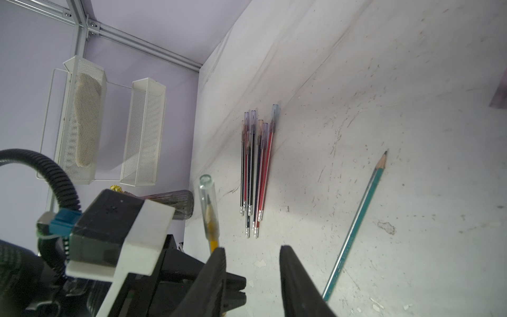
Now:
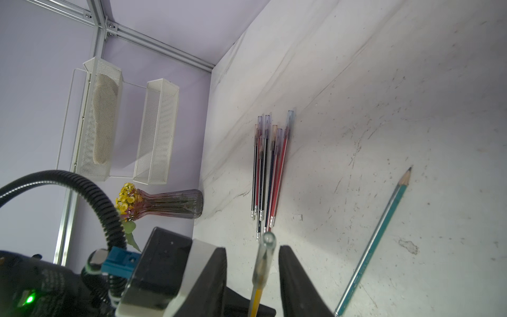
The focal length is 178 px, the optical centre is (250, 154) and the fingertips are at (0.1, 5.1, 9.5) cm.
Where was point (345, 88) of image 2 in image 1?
[325, 79]
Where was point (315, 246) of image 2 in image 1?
[301, 235]
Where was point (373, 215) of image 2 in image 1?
[354, 200]
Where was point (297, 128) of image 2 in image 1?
[282, 121]
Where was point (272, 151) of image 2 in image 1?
[258, 145]
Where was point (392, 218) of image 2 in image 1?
[371, 201]
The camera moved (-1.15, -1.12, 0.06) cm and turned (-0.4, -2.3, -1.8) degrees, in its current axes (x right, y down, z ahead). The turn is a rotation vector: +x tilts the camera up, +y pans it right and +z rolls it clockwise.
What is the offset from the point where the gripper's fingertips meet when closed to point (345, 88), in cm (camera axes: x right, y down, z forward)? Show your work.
Match in image 1: (325, 79)
Lens distortion: small
Corrected for the turn = (325, 79) rotated by (0.4, 2.3, 1.8) degrees = (336, 79)
Shift in x = 336 - 345 = -9 px, too small to triangulate
Depth ≈ 23.4 cm
Right of the camera ≈ 12.6 cm
Down from the camera ≈ -8.1 cm
From the fingertips = (right, down, depth) - fingertips = (12.6, -8.1, 23.4) - (0.1, 5.1, 9.5) = (12.5, -13.2, 13.9) cm
Would the fingertips close on that exact spot? no
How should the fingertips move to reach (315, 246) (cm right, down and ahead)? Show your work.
Match in image 1: (301, 235)
Lens distortion: small, but non-square pixels can throw off triangulation
Depth ≈ 24.4 cm
Right of the camera ≈ 9.0 cm
Down from the camera ≈ 11.7 cm
From the fingertips = (right, down, depth) - fingertips = (9.0, 11.7, 24.4) - (0.1, 5.1, 9.5) = (8.9, 6.6, 14.9) cm
Would the fingertips close on that exact spot? no
